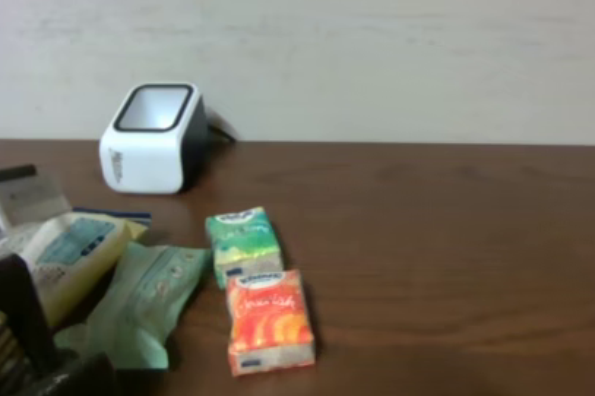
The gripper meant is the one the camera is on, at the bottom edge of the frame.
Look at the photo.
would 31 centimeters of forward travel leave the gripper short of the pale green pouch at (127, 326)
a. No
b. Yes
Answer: a.
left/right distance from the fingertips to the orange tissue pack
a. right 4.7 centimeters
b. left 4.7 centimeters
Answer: b.
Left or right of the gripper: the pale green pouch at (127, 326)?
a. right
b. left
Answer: b.
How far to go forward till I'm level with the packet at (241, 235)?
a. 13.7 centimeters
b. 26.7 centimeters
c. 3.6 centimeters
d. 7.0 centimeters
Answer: b.
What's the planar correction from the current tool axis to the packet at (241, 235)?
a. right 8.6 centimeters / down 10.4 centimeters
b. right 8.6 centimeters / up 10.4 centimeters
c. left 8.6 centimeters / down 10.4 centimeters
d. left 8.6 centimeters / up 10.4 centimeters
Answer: c.
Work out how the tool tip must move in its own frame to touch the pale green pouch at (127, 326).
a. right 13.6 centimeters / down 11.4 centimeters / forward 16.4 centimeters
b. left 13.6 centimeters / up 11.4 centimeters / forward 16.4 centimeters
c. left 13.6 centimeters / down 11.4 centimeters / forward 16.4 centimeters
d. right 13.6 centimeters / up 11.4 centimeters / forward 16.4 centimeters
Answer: c.
